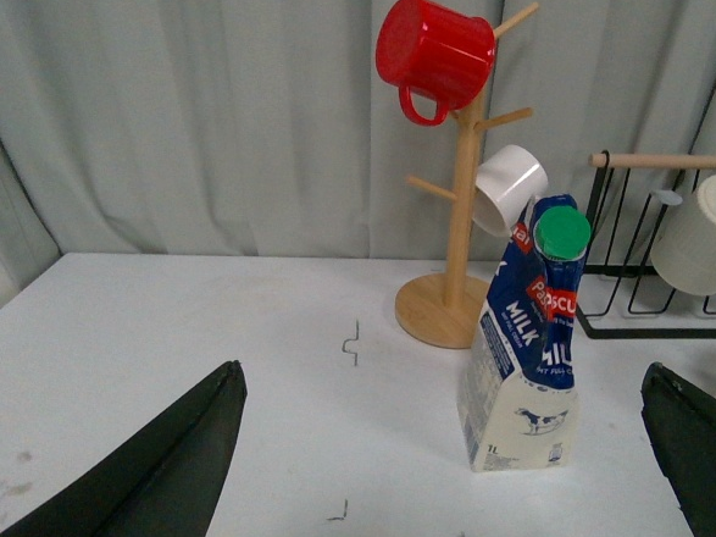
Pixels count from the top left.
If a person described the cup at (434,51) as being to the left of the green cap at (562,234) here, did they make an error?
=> no
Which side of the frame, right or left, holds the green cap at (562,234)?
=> right
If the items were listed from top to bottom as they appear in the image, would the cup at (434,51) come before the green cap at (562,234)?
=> yes
